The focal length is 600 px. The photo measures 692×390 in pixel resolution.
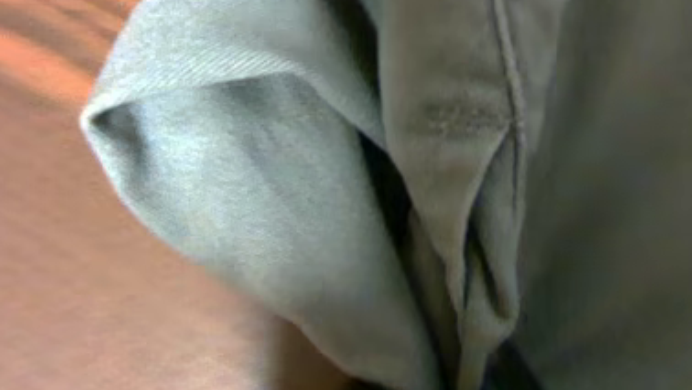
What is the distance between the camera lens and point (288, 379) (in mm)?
127

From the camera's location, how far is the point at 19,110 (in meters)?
0.140

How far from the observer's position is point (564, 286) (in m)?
0.111

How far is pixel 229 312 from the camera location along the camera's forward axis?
13.0 cm

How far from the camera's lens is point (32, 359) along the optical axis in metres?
0.135

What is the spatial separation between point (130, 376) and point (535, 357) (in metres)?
0.082

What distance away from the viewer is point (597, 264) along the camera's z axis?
11.2 centimetres

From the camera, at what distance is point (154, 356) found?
0.131 meters

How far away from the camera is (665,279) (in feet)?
0.375

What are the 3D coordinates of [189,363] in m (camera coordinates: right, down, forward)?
(-0.031, 0.034, 0.130)

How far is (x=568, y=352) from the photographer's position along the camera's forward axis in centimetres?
11.3

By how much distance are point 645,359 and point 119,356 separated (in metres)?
0.107

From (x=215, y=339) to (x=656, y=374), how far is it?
0.298 feet

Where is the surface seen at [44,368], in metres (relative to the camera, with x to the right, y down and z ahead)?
(-0.060, 0.035, 0.134)

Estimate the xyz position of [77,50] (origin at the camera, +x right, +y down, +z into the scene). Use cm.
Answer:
(-5.8, -3.2, 14.0)
